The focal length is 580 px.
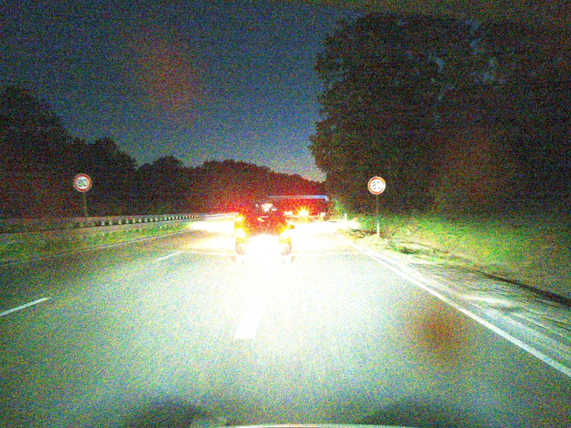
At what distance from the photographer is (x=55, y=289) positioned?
36.8ft

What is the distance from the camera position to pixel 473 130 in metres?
38.2

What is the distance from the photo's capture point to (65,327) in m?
7.61

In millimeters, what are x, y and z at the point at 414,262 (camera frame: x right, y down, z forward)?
(3799, 1365, 16966)

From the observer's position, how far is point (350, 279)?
13.3 m

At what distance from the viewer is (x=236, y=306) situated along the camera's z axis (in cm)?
933

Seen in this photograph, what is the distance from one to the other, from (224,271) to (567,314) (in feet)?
28.0

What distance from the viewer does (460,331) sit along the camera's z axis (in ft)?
25.0

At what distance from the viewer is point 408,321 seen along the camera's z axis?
826 cm

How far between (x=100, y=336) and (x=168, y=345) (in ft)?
3.38

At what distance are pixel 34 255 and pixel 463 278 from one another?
43.6 ft

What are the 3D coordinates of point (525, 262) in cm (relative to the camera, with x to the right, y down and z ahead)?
(700, 136, 1676)

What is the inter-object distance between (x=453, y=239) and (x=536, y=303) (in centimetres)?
1317

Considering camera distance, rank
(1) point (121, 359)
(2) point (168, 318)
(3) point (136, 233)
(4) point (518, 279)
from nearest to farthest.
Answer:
(1) point (121, 359), (2) point (168, 318), (4) point (518, 279), (3) point (136, 233)

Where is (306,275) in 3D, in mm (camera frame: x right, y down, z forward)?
(518, 1432, 14084)

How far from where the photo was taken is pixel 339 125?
3976cm

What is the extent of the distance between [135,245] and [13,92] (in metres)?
58.6

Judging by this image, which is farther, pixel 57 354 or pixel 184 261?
pixel 184 261

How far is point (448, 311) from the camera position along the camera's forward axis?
9164 millimetres

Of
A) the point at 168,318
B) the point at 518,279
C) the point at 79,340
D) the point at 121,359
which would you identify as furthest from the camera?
the point at 518,279

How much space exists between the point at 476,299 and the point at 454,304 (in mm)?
632

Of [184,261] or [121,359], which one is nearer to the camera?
[121,359]
